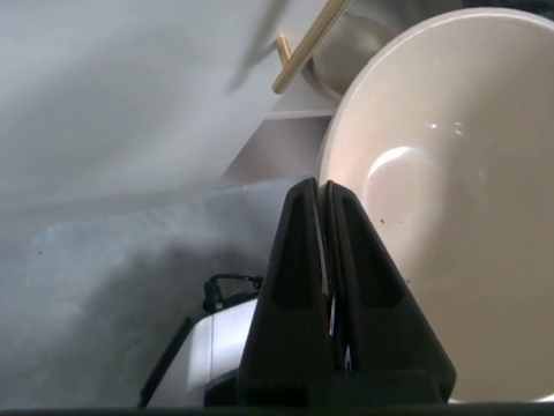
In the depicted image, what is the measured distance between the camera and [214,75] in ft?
1.075

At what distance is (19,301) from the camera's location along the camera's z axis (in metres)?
0.669

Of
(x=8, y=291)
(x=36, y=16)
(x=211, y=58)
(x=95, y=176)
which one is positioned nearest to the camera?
(x=36, y=16)

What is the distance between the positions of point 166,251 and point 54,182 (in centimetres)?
36.3

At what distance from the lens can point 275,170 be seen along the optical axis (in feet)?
2.648

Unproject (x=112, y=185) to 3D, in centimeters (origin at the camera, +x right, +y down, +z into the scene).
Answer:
(-22.7, -3.1, 53.1)

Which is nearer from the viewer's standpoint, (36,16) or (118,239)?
(36,16)

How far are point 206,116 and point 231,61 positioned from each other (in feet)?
0.313

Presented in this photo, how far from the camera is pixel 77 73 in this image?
0.275 m

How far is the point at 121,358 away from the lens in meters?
0.713

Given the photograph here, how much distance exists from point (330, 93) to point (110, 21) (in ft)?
1.161

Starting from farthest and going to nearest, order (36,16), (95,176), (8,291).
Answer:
(8,291) > (95,176) > (36,16)

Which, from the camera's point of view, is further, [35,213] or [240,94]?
[35,213]

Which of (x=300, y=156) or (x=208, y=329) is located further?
(x=300, y=156)

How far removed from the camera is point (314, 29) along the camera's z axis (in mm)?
267

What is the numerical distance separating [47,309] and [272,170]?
493 millimetres

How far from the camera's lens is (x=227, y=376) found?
548 millimetres

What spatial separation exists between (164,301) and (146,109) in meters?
0.515

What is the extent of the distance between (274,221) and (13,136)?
636mm

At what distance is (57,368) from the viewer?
0.669 meters

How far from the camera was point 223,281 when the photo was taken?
2.053 feet

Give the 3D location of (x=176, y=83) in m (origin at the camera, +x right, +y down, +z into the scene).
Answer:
(-0.085, -0.105, 0.323)

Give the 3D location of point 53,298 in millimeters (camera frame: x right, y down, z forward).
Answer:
(-402, 164, 691)
